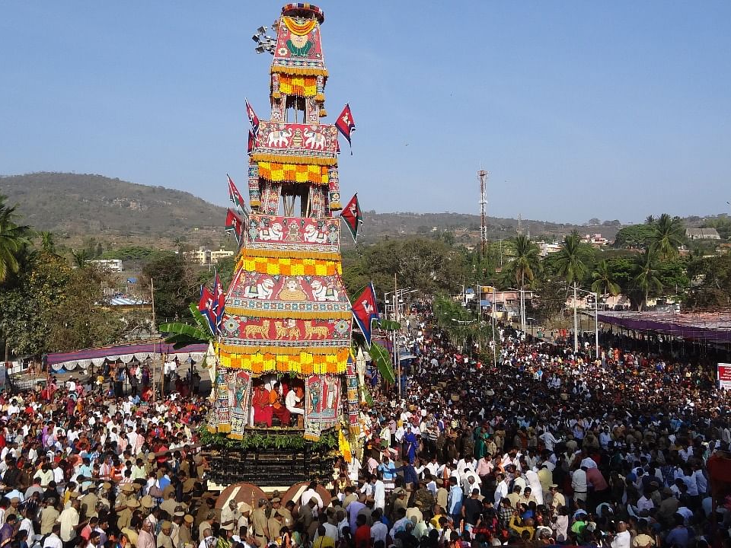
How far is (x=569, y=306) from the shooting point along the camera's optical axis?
238 ft

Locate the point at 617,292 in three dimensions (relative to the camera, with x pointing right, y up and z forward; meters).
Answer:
(20.98, -1.56, 61.59)

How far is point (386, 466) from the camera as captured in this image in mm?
14962

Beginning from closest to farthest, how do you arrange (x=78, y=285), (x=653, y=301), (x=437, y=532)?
(x=437, y=532)
(x=78, y=285)
(x=653, y=301)

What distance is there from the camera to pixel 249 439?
15935 mm

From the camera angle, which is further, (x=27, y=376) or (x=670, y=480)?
(x=27, y=376)

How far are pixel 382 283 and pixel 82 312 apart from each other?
122 feet

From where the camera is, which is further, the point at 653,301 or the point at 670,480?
the point at 653,301

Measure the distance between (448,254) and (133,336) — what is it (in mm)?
38580

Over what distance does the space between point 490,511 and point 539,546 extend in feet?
9.99

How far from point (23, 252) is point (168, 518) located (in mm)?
31176

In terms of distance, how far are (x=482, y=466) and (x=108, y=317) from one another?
2891 centimetres

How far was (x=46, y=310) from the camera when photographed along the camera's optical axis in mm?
36605

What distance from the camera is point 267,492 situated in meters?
15.7

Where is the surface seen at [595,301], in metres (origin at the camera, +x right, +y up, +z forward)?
(13.04, -1.58, 41.76)

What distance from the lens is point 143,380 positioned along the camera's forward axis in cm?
3034

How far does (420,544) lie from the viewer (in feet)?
32.8

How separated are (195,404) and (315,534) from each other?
45.7 feet

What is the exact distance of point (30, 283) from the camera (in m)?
36.9

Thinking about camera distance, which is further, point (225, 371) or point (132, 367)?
point (132, 367)

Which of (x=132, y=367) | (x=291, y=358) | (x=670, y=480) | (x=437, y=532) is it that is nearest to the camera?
(x=437, y=532)

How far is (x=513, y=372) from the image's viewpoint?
32.7 meters

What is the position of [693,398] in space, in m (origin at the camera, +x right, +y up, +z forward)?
(10.82, -4.12, 24.49)
